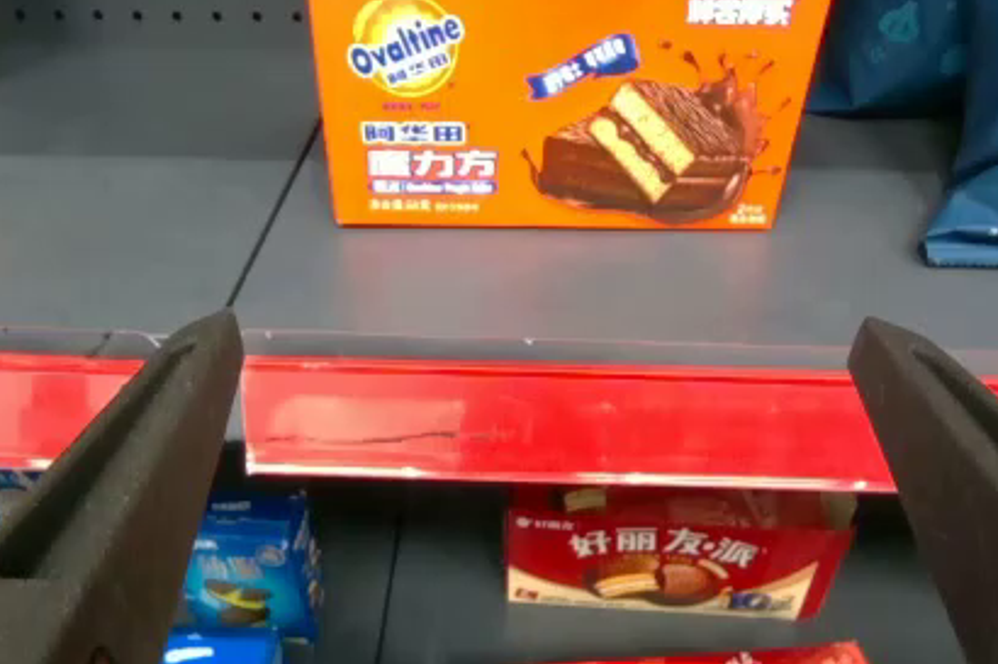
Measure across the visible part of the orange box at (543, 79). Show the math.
Real span ≈ 18.3 cm
Endpoints: (317, 79), (809, 79)
Span in pixels = 809 - 317 = 492 px
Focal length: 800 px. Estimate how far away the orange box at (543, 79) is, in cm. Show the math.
Distance = focal length × real span / span in pixels = 800 × 18.3 / 492 = 29.8 cm
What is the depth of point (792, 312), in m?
0.290
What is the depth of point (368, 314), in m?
0.279
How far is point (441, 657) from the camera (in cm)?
64.9
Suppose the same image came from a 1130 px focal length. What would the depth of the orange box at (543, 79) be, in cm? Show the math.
Distance = focal length × real span / span in pixels = 1130 × 18.3 / 492 = 42.0 cm
